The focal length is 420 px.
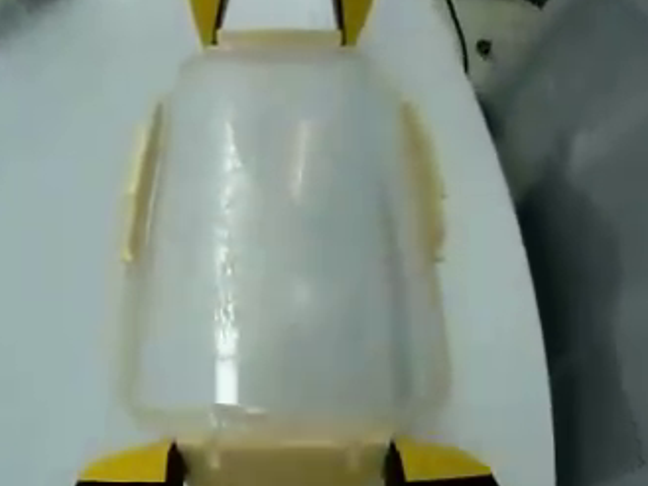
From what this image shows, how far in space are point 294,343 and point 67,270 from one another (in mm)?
202

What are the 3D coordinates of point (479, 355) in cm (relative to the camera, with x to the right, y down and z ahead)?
(9.6, 6.8, 23.8)

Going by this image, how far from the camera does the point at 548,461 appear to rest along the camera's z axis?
0.671 feet

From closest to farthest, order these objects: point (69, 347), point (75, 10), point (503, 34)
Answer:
point (69, 347) < point (75, 10) < point (503, 34)

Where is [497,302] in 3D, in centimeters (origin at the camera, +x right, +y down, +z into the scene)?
(11.3, 3.7, 25.3)

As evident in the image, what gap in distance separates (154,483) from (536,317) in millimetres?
245

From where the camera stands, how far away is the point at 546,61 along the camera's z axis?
0.267 m

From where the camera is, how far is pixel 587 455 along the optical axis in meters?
0.203

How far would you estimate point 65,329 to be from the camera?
0.807 feet

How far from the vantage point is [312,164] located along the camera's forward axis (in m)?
0.205

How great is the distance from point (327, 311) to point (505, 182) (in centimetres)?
19.5

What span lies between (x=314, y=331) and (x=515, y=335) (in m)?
0.146

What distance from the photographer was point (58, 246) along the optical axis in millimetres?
275

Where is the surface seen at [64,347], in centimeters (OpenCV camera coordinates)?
(-17.6, 7.2, 24.0)

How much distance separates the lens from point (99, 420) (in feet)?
0.720

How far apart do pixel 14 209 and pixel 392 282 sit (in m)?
0.322

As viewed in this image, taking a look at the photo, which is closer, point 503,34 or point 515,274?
point 515,274

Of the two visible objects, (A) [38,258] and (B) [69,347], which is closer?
(B) [69,347]

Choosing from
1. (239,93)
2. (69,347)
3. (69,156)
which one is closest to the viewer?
(239,93)

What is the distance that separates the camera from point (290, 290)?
0.584 feet

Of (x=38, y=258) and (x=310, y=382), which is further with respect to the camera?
(x=38, y=258)

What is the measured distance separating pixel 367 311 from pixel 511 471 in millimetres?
144

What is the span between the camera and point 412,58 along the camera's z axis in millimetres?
356
